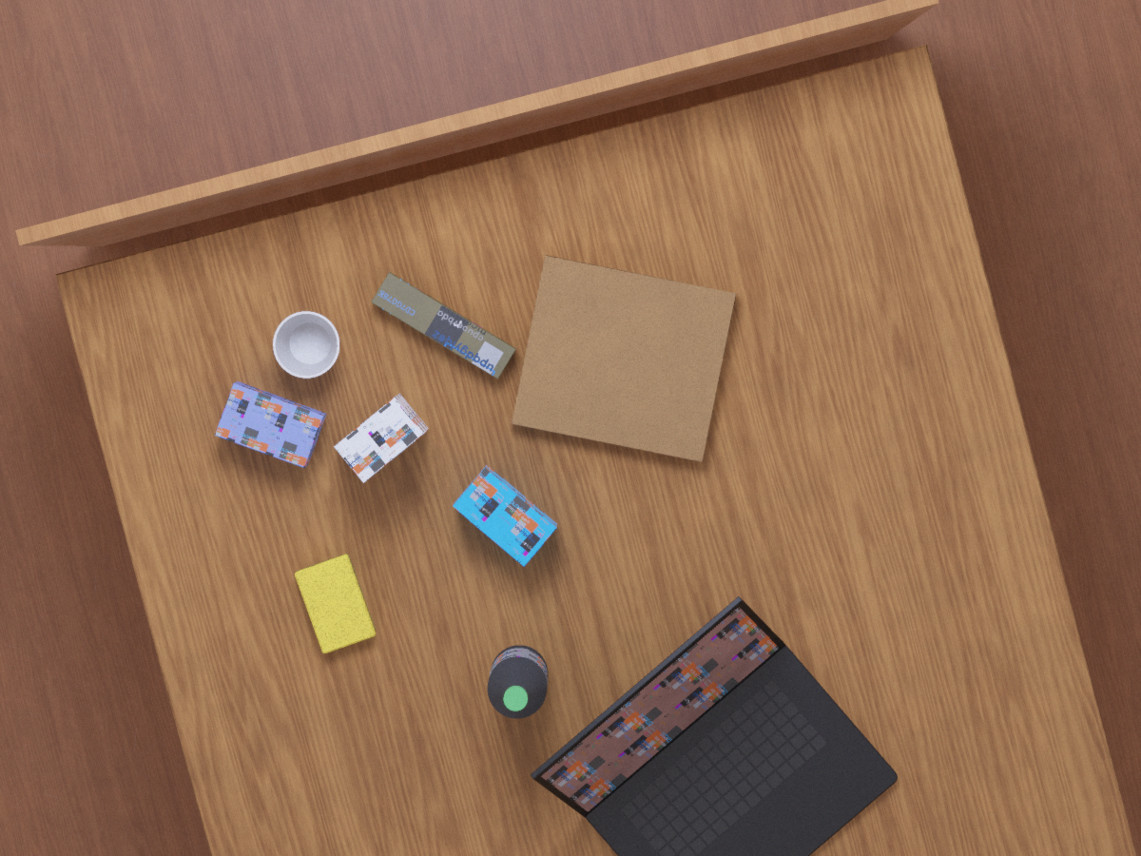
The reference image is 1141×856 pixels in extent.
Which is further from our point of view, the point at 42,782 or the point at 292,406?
the point at 42,782

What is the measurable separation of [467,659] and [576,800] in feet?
0.784

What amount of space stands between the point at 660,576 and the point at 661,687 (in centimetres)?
20.8

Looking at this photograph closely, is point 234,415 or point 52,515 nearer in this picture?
point 234,415

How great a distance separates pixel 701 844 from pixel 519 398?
25.00 inches

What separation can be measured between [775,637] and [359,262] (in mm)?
734

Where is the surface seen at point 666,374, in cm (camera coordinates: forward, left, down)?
(527.1, -12.5, -7.0)

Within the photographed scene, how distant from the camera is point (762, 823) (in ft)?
17.442

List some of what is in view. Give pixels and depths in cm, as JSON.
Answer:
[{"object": "box", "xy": [624, 359], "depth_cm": 527.1}]

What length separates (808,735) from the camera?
17.422 ft

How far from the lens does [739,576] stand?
5.314 metres

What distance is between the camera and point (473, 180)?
529.2 cm

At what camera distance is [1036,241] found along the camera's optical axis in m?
5.987

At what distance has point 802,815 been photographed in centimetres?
531.6

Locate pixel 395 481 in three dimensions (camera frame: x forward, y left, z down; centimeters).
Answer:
(531.0, 23.1, 7.1)

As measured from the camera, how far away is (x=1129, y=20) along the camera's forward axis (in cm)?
597.2

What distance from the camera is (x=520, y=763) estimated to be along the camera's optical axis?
532.6 centimetres
